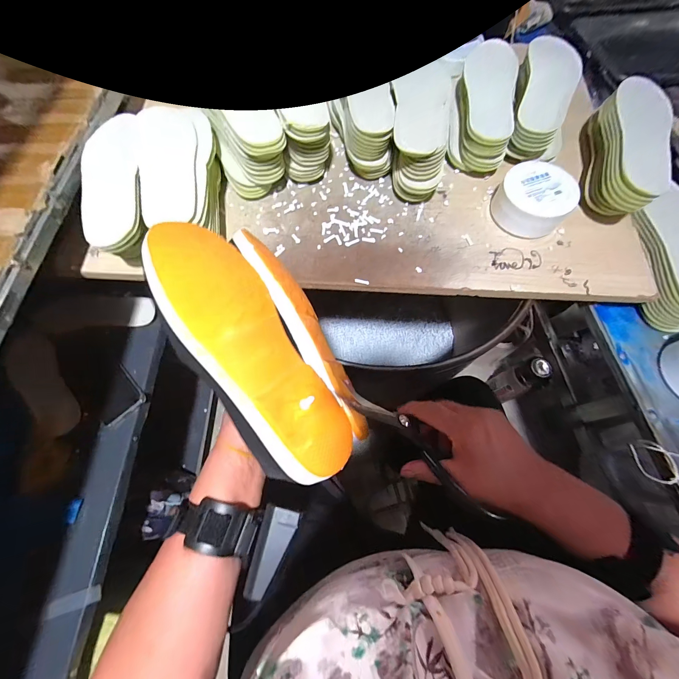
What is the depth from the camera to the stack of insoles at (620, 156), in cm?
45.5
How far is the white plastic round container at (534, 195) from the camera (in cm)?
45.9
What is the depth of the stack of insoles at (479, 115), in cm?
53.2
